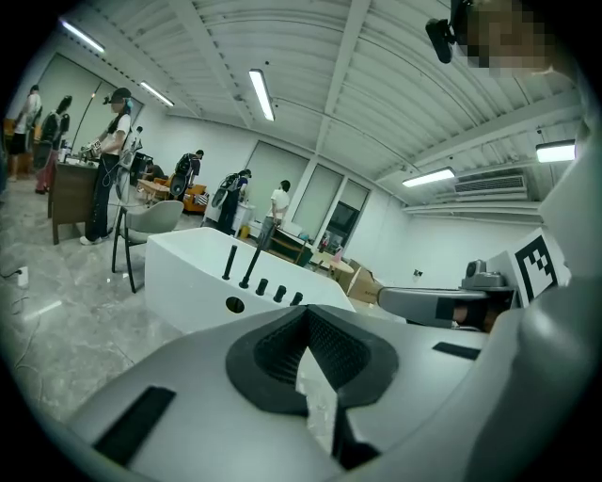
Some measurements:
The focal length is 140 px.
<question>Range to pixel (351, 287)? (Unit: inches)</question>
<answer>102.8 in</answer>
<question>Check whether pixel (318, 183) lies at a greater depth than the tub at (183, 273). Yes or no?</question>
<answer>Yes</answer>
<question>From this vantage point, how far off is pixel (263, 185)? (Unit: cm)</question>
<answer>353.6 cm</answer>
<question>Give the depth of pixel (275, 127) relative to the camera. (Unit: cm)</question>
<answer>296.7 cm</answer>
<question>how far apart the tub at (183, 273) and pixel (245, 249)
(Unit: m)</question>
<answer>0.695 m</answer>
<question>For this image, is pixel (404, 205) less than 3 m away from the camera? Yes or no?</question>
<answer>No</answer>
